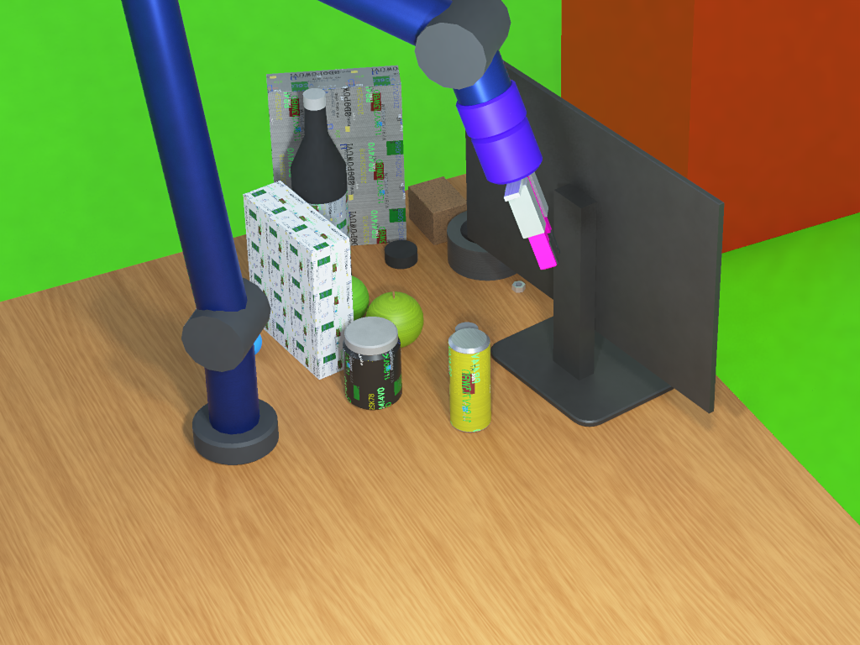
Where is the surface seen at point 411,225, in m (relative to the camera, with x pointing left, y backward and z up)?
(0.027, -3.744, 0.140)

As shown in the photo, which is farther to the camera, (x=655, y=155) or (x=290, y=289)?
(x=655, y=155)

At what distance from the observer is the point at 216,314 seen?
3.18 metres

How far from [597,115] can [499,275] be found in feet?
5.26

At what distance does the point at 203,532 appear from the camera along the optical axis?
10.497 ft

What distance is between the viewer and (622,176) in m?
3.20

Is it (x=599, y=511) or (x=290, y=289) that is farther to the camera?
(x=290, y=289)

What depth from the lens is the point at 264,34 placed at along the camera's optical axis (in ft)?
18.94

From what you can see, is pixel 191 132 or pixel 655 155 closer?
pixel 191 132

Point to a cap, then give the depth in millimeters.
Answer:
(401, 254), 3650 millimeters

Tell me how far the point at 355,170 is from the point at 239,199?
161.8 cm

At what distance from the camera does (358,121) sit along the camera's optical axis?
11.764 feet

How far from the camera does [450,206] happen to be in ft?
12.08

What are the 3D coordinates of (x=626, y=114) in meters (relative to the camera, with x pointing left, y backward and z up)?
(-0.381, -5.048, 0.404)

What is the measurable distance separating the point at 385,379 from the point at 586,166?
382 millimetres

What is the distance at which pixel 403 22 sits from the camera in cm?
287.7

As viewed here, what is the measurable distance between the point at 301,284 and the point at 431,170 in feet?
6.33

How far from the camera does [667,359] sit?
327.3 centimetres
